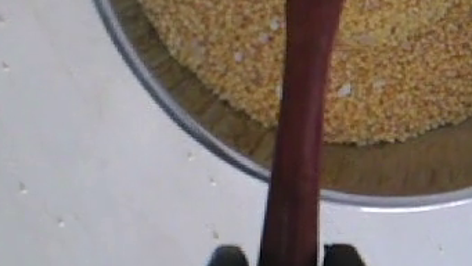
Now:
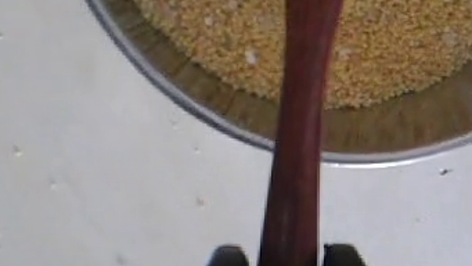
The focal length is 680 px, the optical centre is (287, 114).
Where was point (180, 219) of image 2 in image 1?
[195, 254]
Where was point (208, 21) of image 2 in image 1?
[237, 56]
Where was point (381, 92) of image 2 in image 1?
[416, 125]
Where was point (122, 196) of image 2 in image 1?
[134, 232]
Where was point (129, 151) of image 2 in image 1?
[142, 185]
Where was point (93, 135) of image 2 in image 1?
[104, 169]
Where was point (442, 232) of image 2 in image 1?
[465, 259]
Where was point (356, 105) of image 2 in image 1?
[391, 140]
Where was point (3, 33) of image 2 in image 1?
[8, 65]
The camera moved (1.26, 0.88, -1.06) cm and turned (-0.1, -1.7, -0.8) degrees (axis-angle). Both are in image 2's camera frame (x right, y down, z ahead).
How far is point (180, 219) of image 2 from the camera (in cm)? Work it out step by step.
Same point in image 1: (195, 254)
Lens distortion: small
Without the rotation = (195, 254) rotated by (0.1, 1.7, 0.8) degrees = (214, 251)
Parallax in x = 214 − 180 = 34 px
Pixels from centre = 214 − 287 = -73 px
Depth = (focal length × move right − pixels from centre × move ahead) / parallax = (680 × 1.26 − (-73) × (-1.06)) / 34 = (856.8 − 77.38) / 34 = 779.42 / 34 = 22.9 cm
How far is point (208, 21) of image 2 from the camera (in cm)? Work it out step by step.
Same point in image 1: (237, 56)
Lens distortion: small
Without the rotation = (237, 56) rotated by (0.1, 1.7, 0.8) degrees = (258, 54)
Parallax in x = 258 − 208 = 50 px
Pixels from centre = 258 − 287 = -29 px
Depth = (focal length × move right − pixels from centre × move ahead) / parallax = (680 × 1.26 − (-29) × (-1.06)) / 50 = (856.8 − 30.74) / 50 = 826.06 / 50 = 16.5 cm
